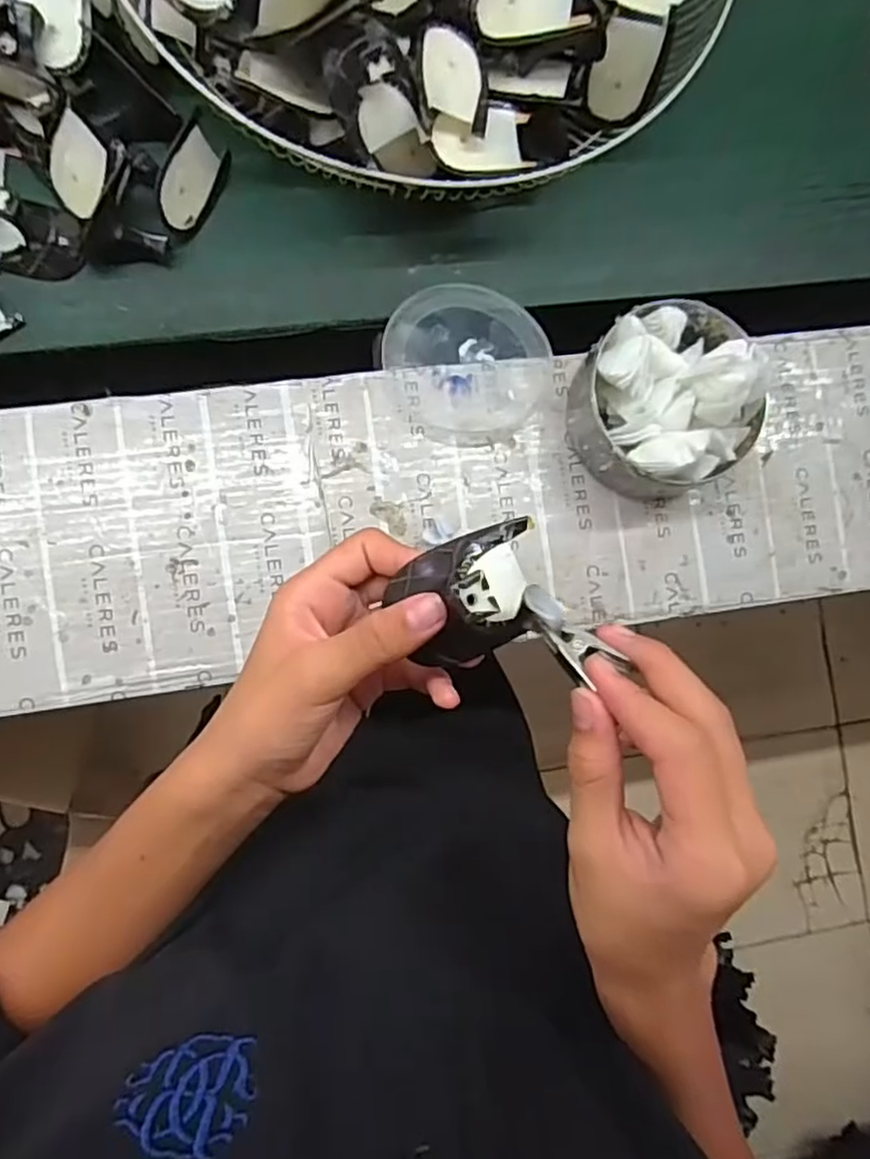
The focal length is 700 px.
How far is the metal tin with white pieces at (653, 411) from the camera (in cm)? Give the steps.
Endpoints: (665, 300), (665, 499)
True span ≈ 13.0 cm
Span in pixels = 499 - 300 = 199 px
Distance from the camera = focal length * true span / span in pixels = 700 * 13.0 / 199 = 45.7 cm
